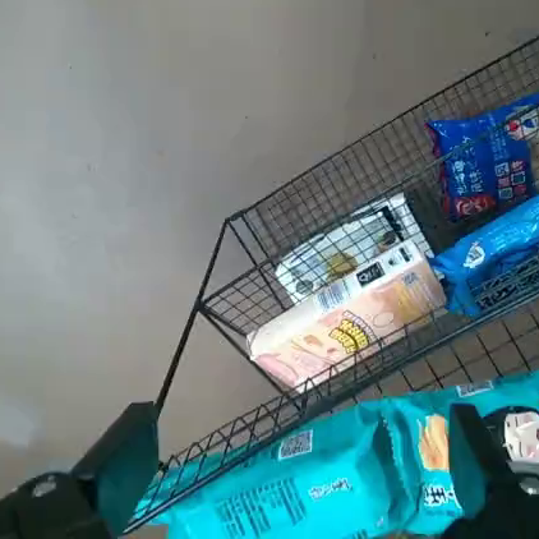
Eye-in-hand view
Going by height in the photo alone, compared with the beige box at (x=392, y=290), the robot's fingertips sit lower.
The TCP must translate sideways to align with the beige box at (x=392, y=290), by 2.1 inches right.
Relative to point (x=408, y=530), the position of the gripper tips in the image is higher.
